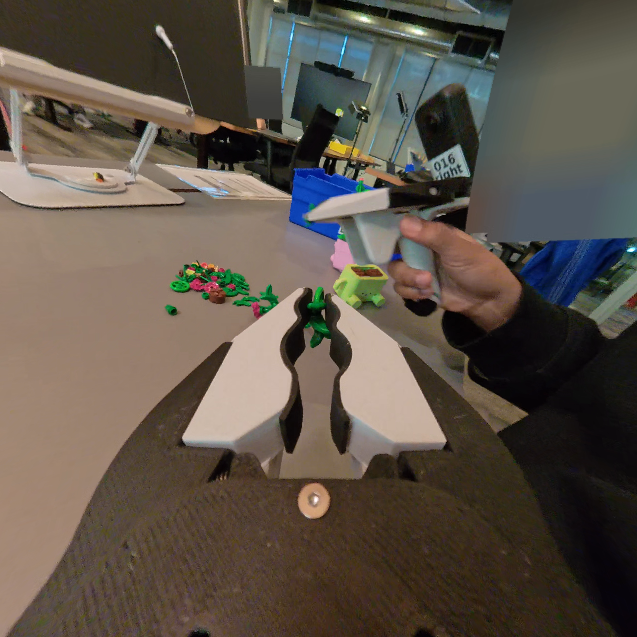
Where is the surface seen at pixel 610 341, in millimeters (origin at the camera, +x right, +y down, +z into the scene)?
(259, 20, 237)

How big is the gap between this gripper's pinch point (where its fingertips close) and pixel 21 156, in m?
0.493

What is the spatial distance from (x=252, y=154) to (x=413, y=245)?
2906mm

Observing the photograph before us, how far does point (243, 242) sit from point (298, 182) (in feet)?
0.666

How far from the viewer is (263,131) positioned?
2.377m

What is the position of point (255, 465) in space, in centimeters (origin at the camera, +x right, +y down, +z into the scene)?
(-1.4, 3.2, 5.8)

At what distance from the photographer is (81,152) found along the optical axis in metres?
2.593

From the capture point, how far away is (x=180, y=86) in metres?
0.377

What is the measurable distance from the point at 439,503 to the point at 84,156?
3694 millimetres

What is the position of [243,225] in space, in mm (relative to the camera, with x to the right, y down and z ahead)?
(-138, -171, 489)

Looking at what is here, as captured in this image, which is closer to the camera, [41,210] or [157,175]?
[41,210]

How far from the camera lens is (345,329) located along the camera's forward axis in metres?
0.103

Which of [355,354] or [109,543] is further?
[355,354]

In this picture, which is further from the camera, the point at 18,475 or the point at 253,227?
the point at 253,227

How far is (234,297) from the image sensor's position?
30.0cm

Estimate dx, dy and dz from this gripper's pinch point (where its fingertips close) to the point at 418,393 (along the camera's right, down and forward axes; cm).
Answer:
(2.9, 3.6, -7.6)

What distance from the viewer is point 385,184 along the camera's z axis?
5.644 ft

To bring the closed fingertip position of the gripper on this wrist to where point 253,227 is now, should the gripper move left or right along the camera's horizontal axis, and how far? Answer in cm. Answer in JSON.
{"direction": "left", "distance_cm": 12.0}

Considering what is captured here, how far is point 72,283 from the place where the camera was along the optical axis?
0.790 feet

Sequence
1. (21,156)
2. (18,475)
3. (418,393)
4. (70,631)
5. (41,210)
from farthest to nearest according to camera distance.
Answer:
(21,156)
(41,210)
(18,475)
(418,393)
(70,631)

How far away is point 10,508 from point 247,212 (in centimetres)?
52.6

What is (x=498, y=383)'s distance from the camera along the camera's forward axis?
29.1 cm

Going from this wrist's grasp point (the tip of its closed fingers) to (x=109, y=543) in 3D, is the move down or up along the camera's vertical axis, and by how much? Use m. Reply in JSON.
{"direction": "down", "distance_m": 0.055}

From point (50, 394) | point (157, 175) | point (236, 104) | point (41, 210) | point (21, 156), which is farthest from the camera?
point (157, 175)

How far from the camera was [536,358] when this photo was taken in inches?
10.28

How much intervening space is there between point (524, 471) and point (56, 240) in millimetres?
484

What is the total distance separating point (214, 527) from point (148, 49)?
519 millimetres
